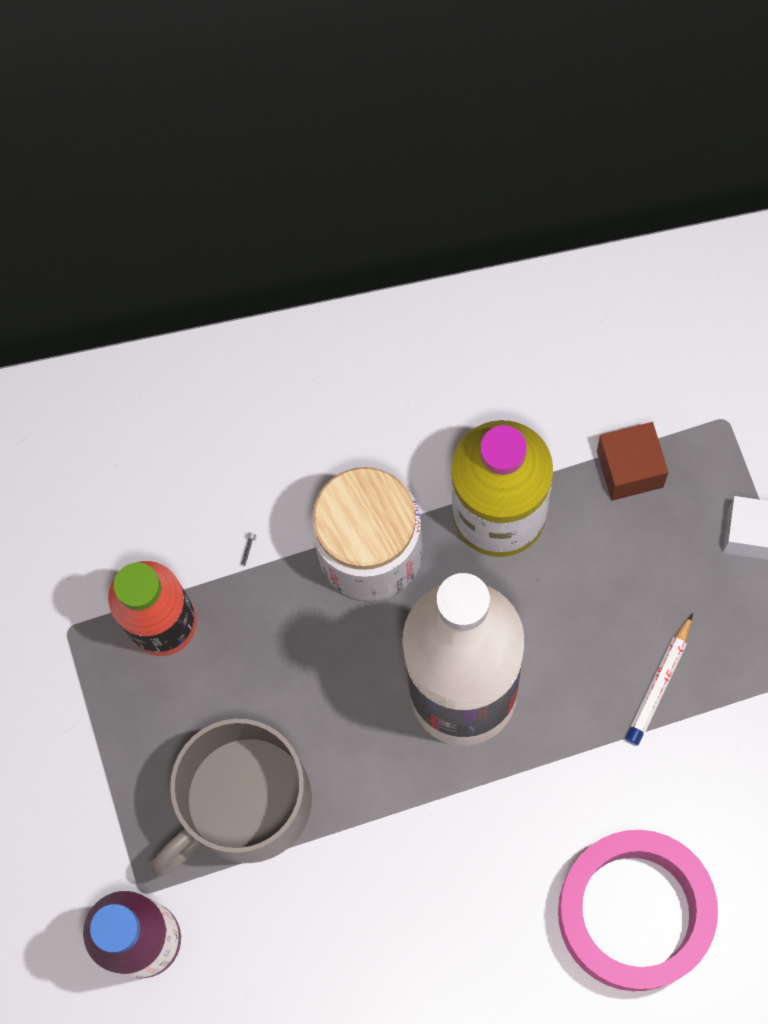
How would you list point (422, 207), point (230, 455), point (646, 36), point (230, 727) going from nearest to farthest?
1. point (230, 727)
2. point (230, 455)
3. point (646, 36)
4. point (422, 207)

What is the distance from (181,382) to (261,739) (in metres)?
0.280

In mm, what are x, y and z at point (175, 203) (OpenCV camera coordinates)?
(-187, -276, 1780)

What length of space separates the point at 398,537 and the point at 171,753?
0.234 metres

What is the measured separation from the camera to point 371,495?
1356 millimetres

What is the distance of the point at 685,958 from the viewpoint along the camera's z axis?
1319 millimetres

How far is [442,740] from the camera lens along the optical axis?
1407 mm

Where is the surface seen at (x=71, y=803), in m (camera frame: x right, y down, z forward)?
(-0.222, 0.207, 1.411)

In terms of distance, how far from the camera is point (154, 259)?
6.188 ft

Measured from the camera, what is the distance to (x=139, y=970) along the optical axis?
1303 millimetres

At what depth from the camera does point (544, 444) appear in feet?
4.427

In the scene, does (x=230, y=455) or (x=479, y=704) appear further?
(x=230, y=455)

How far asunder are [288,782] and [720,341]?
1.501ft

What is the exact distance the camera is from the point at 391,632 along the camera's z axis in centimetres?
143.3

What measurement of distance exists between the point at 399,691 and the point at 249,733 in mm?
114

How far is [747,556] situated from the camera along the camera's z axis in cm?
143.7

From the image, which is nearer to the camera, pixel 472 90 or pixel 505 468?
pixel 505 468
